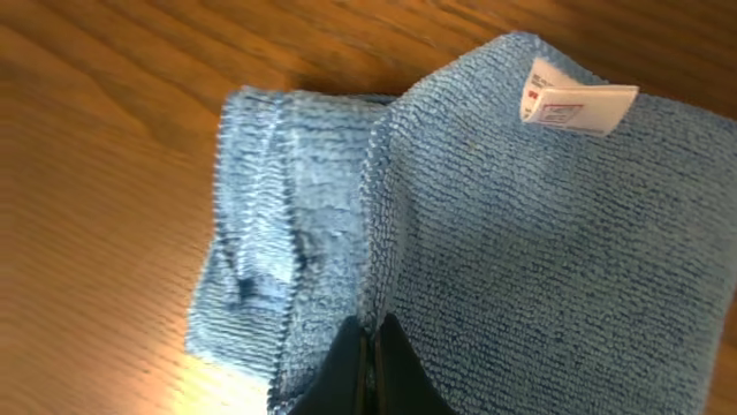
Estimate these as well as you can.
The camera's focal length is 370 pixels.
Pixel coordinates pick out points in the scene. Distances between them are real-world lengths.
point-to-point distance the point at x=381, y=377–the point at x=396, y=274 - 52 mm
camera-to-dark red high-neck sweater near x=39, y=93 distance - not in frame
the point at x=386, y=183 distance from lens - 113 mm
